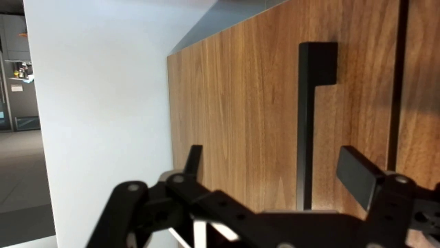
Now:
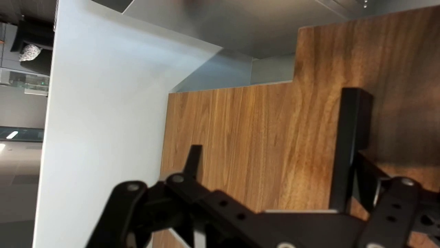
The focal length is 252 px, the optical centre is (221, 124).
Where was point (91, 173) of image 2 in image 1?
[97, 155]
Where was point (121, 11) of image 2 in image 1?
out of view
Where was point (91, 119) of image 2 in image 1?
[84, 98]
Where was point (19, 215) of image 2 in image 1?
hidden
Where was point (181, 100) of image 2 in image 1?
[177, 61]
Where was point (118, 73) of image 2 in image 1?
[104, 42]
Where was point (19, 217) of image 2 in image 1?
hidden
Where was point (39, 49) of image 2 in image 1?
hidden
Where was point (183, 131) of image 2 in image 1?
[183, 98]
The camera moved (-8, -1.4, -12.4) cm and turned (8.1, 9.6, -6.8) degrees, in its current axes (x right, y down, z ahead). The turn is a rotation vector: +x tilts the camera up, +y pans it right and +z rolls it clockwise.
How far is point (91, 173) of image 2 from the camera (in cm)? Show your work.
Same point in image 1: (97, 155)
Lens distortion: small
Without the rotation = (97, 155) rotated by (-8.1, -9.6, 6.8) degrees = (29, 178)
Shift in x = 29 − 91 = -62 px
Pixels from centre = 29 − 221 = -192 px
Depth = (focal length × move right − pixels from centre × move ahead) ÷ shift = (252 × (-8) − (-192) × (-12.4)) ÷ (-62) = (-2016 − 2380.8) ÷ (-62) = -4396.8 ÷ (-62) = 70.9 cm
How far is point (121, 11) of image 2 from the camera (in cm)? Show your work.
Same point in image 1: out of view, so can't triangulate
Estimated depth ≈ 59.5 cm
